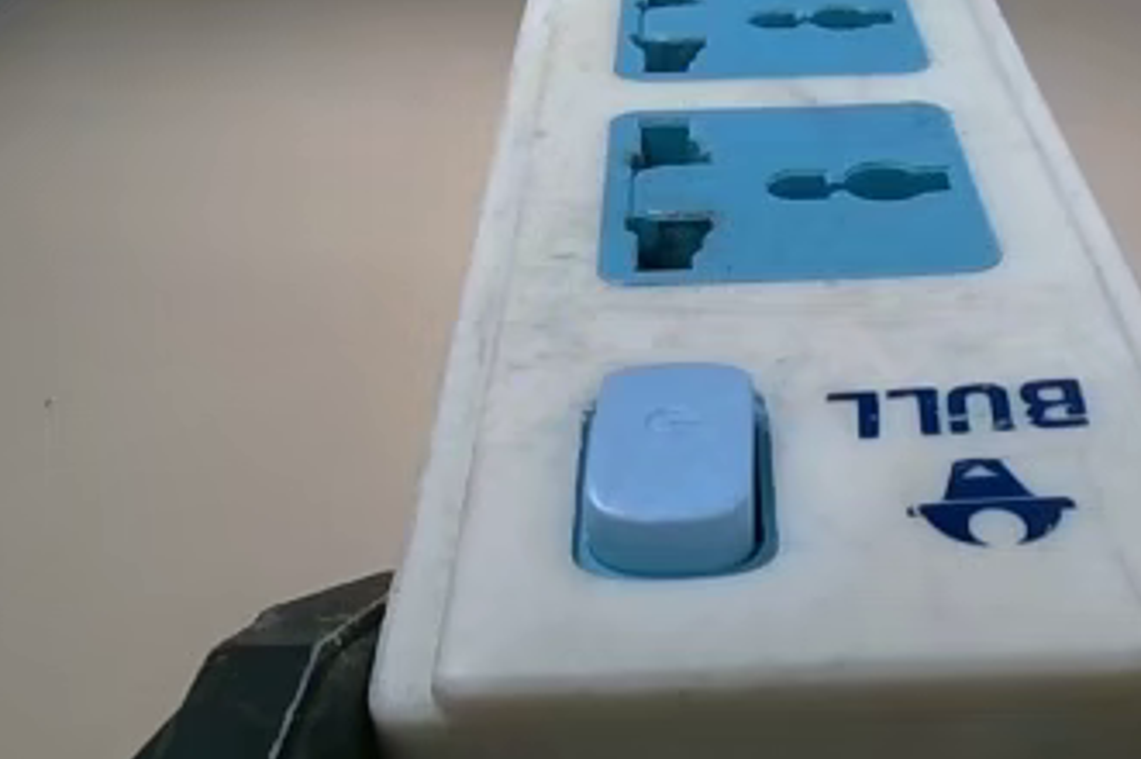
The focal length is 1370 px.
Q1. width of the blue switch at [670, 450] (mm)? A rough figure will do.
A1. 11

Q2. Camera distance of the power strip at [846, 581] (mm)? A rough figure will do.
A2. 81

